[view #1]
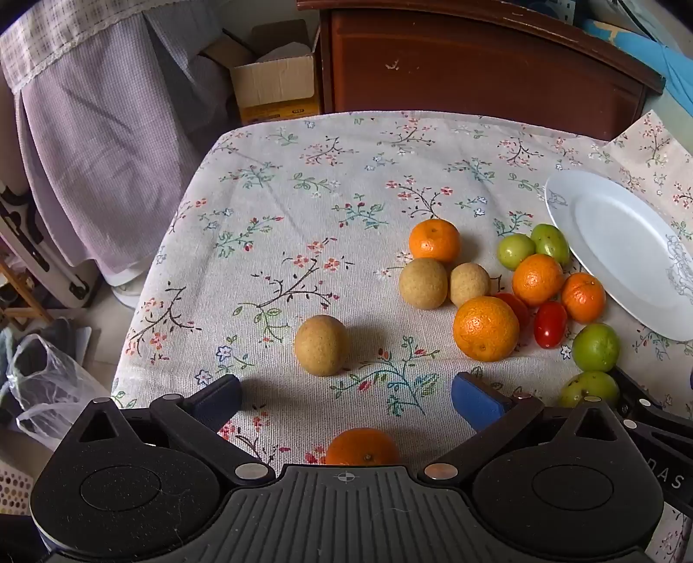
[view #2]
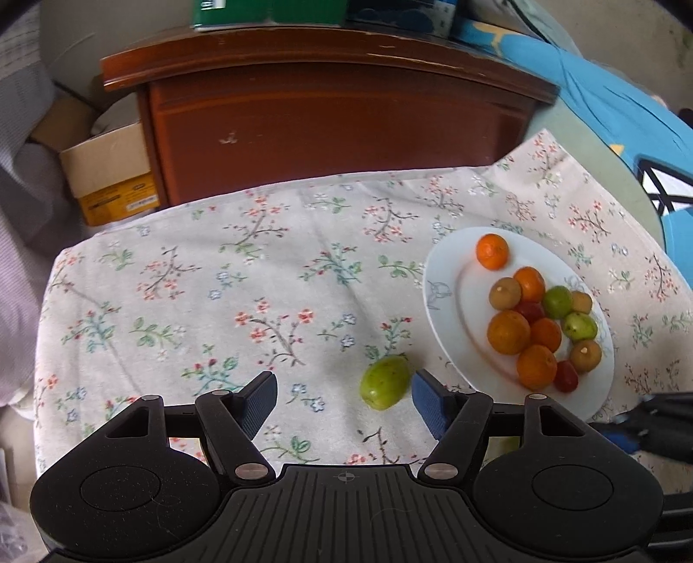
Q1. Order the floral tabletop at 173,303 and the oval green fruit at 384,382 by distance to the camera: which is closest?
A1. Between the oval green fruit at 384,382 and the floral tabletop at 173,303, the nearer to the camera turns out to be the oval green fruit.

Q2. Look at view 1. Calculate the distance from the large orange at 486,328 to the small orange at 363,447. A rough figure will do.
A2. As the crow flies, the large orange at 486,328 to the small orange at 363,447 is 8 centimetres.

